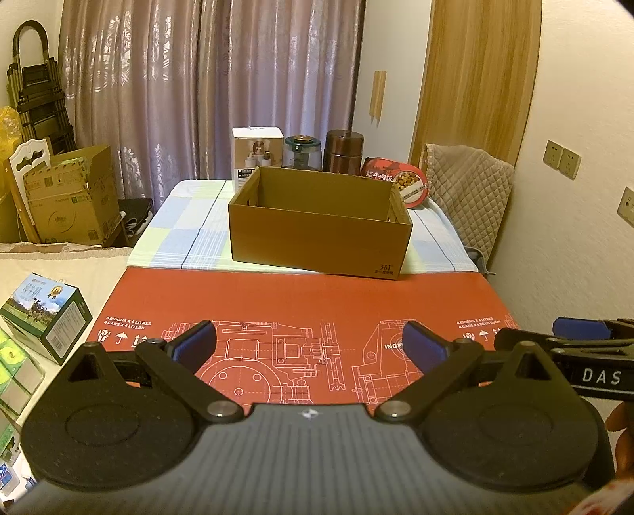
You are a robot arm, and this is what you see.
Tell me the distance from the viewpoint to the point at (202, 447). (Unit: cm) 4.6 cm.
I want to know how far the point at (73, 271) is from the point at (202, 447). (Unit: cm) 119.3 cm.
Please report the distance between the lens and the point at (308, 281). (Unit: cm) 55.5 cm.
